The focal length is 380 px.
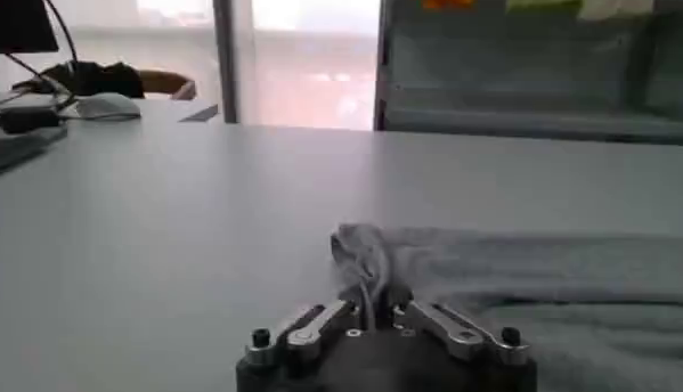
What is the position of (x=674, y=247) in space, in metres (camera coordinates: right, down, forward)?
(0.257, 0.040, 0.281)

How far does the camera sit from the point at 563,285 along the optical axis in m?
0.219

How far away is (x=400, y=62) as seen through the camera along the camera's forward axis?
56.37 inches

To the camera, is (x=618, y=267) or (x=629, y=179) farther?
(x=629, y=179)

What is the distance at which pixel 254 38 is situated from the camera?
66.13 inches

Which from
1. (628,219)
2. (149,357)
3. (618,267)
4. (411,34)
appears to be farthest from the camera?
(411,34)

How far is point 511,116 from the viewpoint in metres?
1.107

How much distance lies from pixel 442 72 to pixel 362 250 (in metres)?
1.337

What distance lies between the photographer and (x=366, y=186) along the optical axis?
40.4cm

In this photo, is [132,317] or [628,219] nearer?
[132,317]

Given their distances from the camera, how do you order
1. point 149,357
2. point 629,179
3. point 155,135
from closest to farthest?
point 149,357, point 629,179, point 155,135

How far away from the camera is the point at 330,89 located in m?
1.698

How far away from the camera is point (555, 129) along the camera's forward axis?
1.097 m

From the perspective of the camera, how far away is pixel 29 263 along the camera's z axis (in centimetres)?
25.9

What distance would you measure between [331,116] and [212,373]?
1.628 metres

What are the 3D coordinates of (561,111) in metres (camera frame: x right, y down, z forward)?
(0.703, -0.271, 1.180)

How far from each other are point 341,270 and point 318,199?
131mm

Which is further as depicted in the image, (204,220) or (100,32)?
(100,32)

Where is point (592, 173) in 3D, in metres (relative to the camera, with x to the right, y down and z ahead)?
(0.314, -0.028, 0.459)

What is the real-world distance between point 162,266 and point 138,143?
338 mm

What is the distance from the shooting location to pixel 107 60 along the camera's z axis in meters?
1.813

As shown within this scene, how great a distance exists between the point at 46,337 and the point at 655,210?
49.7cm

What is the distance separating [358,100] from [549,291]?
5.092 feet
